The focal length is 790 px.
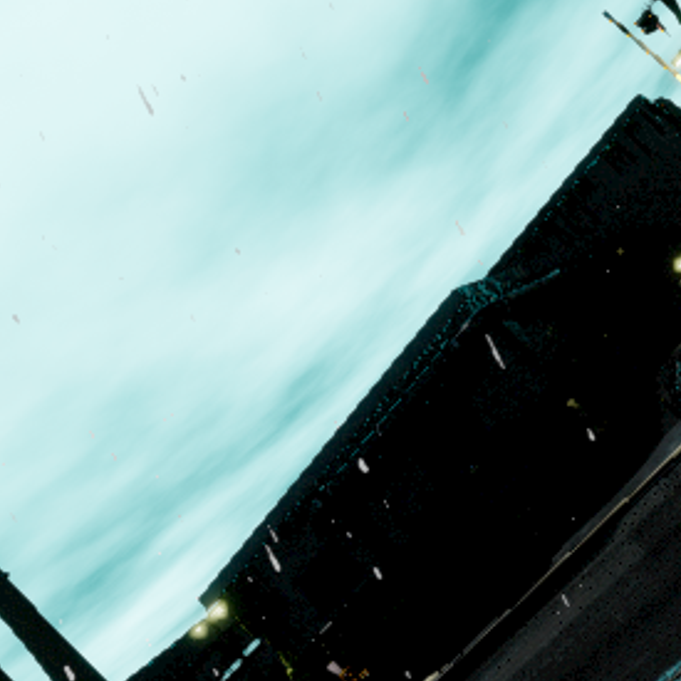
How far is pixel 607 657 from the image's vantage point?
1618 centimetres

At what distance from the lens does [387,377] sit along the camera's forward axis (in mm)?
35571

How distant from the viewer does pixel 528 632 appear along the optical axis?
84.2 feet

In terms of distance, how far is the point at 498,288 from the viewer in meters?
36.8

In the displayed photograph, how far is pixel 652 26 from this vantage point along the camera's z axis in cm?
1521

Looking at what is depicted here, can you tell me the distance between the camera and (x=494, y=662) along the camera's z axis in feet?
88.3

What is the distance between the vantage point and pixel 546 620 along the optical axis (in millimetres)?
24757

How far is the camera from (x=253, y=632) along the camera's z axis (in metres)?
43.0

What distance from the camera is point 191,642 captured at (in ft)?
271
